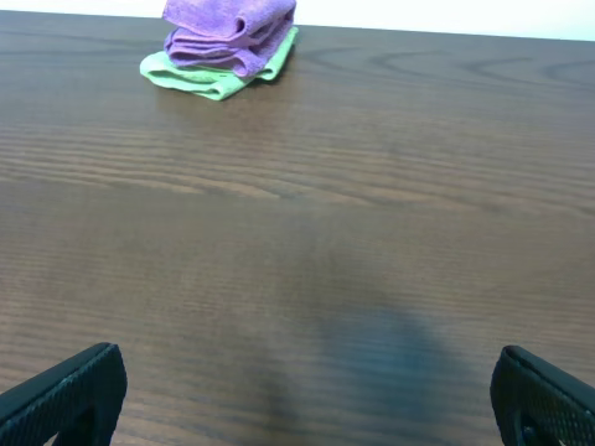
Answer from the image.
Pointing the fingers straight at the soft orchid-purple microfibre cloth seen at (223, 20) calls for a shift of 8 centimetres left and 8 centimetres up.
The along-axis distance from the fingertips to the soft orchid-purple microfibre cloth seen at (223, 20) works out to 37 centimetres.
